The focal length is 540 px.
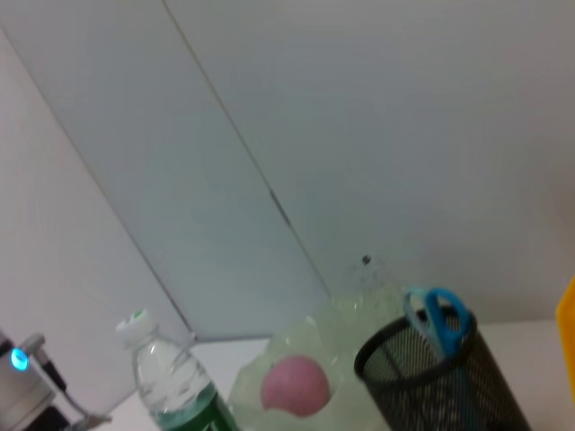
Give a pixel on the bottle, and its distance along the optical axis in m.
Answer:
[167, 389], 0.467 m

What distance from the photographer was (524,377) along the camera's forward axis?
0.432 metres

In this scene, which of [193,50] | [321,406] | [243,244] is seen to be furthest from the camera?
[243,244]

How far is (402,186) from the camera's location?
0.514 metres

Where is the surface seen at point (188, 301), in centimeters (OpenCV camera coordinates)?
(-18.1, 14.5, 93.4)

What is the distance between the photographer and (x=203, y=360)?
0.872m

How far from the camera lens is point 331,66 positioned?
1.643ft

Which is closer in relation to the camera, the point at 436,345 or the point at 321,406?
the point at 436,345

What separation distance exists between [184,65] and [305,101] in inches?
7.05

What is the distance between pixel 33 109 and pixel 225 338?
485 mm

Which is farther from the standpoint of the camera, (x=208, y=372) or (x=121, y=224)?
(x=121, y=224)

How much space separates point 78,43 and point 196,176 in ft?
0.825

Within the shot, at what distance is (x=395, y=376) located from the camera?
1.246ft

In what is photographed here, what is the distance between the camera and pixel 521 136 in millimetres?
418

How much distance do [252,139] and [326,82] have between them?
140 millimetres

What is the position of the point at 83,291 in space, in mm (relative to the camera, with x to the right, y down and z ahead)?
(-339, 120, 884)

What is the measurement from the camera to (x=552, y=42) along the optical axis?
374 millimetres

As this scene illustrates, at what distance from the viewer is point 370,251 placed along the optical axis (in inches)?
22.97
